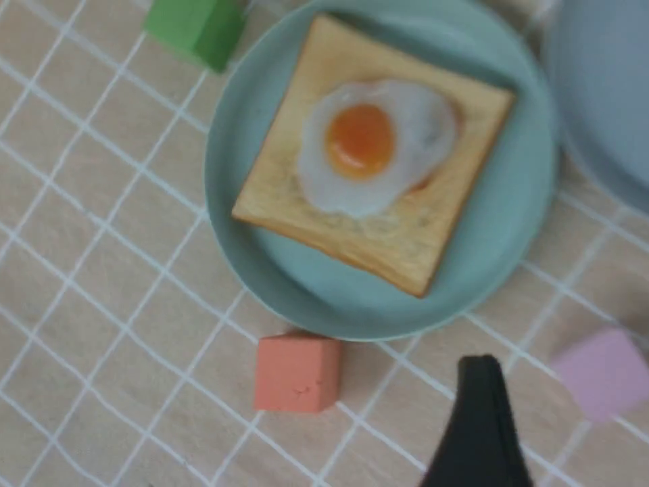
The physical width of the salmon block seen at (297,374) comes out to 4.7 cm.
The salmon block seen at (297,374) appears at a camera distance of 30.8 cm.
